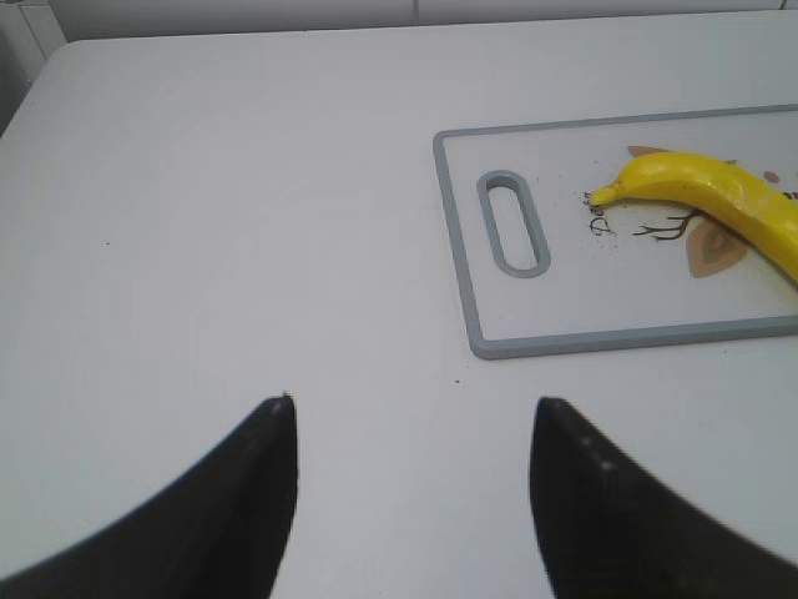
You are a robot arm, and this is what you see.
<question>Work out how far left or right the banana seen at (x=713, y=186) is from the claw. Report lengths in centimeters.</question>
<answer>Right 21.6 cm.</answer>
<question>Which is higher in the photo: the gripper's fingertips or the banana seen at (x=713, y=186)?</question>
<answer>The banana seen at (x=713, y=186).</answer>
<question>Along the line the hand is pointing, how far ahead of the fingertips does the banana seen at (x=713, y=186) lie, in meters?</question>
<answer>0.331 m.</answer>
